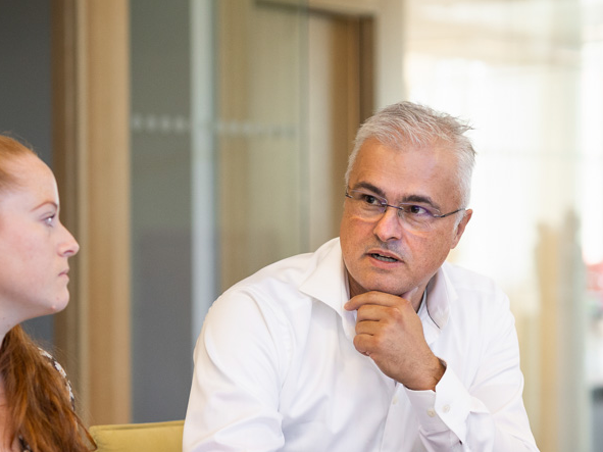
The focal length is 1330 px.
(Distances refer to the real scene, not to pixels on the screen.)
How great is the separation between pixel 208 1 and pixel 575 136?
279cm

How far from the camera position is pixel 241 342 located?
2.22 meters

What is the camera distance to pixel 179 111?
5.16m

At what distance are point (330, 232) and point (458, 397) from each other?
4.48 meters

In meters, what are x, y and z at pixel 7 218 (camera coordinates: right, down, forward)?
(-0.44, -0.01, 1.96)

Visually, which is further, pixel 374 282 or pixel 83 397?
pixel 83 397

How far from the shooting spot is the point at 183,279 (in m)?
5.17

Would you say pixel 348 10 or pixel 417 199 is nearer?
pixel 417 199

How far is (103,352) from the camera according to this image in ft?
16.3

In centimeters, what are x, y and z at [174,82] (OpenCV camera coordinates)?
(-49, -55, 515)

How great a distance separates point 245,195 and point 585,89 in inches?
110

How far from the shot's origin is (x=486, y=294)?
2498 millimetres

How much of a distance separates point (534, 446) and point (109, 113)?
3142mm

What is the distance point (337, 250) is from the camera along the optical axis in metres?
2.42

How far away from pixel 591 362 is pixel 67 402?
5.75 m

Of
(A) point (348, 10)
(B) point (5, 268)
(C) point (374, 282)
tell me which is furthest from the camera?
(A) point (348, 10)

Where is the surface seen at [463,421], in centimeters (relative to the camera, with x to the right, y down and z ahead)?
(25, 31, 208)

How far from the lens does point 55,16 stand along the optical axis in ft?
16.3

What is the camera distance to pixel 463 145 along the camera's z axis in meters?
2.40

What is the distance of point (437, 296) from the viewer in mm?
2438

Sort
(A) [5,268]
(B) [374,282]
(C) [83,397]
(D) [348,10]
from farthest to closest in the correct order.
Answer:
(D) [348,10] > (C) [83,397] > (B) [374,282] > (A) [5,268]

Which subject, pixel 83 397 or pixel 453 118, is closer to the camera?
pixel 453 118

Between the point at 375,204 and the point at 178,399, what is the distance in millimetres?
3021
